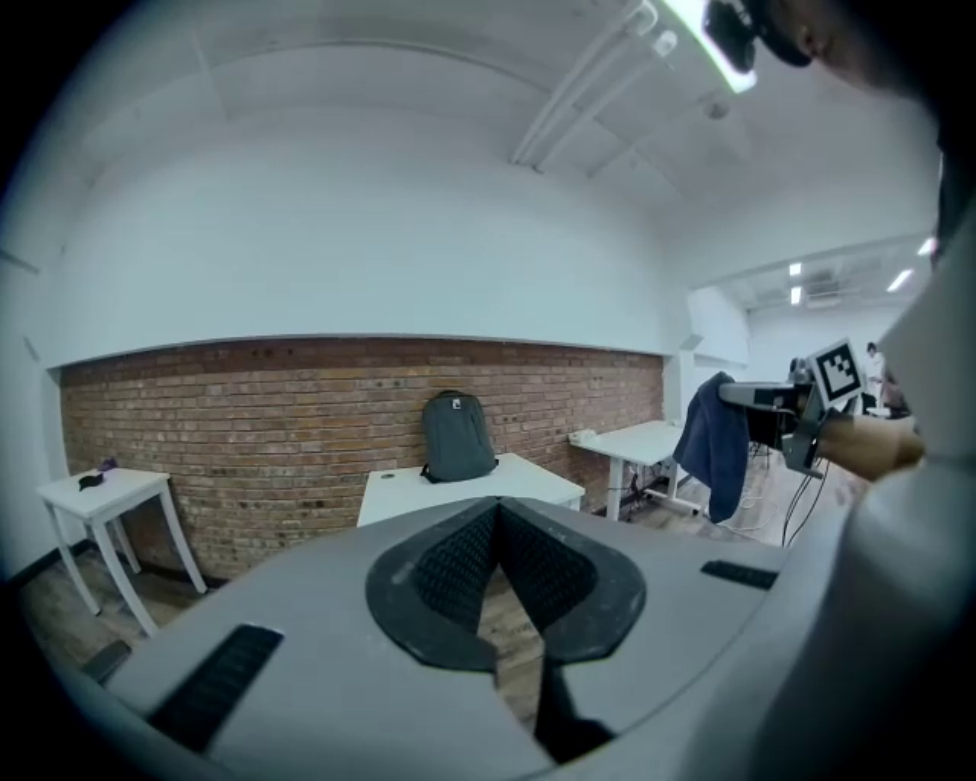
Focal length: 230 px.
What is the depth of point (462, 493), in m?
0.831
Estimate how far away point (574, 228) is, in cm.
140.0
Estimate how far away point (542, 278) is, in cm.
127.8
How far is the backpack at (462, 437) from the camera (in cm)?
103.9
